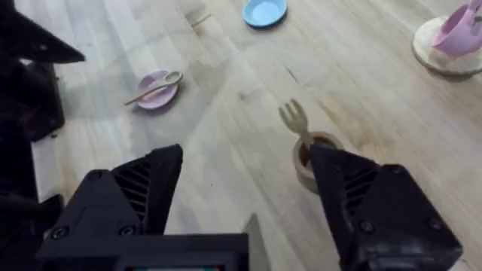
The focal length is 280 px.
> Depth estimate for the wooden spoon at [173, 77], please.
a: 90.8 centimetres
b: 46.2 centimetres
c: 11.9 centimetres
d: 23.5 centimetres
b
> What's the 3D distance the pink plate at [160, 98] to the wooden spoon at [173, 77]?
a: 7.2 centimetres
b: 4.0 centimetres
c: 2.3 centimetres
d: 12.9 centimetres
b
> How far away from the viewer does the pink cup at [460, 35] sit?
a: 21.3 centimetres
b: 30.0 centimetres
b
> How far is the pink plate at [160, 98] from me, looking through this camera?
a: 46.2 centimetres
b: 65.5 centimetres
a
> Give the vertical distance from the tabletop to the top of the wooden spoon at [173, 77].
1.7 centimetres
